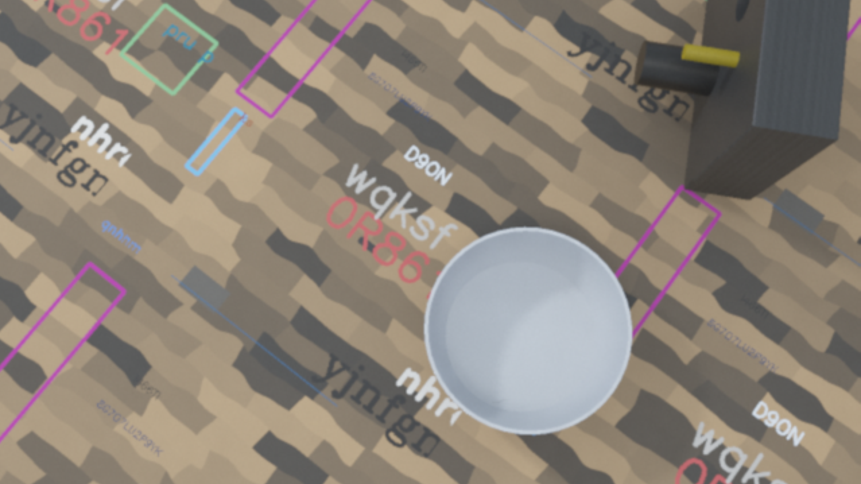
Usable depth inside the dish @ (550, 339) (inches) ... 1.0
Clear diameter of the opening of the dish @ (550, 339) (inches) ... 2.7
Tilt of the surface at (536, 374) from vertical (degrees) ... 90
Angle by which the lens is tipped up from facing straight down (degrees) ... 12
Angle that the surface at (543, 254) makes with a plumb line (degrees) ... 25
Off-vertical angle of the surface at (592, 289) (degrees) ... 25
